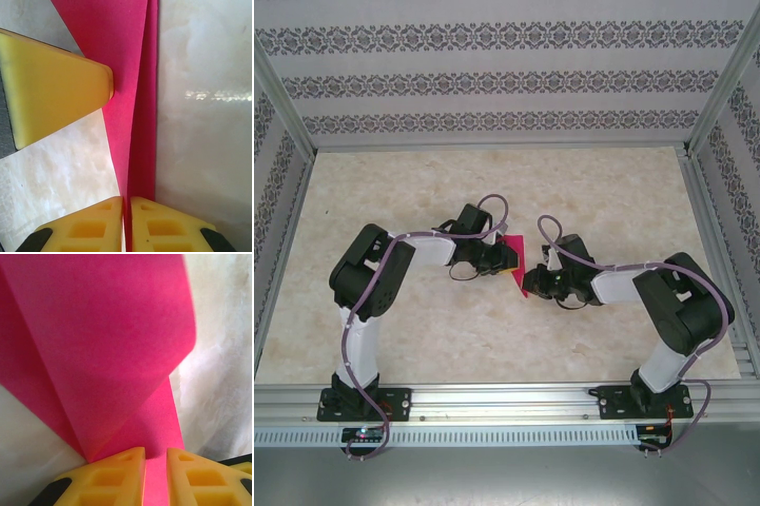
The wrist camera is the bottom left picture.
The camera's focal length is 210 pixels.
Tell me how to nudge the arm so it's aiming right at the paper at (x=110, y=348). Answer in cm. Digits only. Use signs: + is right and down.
[-1.5, -5.2]

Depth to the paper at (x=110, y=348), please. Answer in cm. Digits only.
6.8

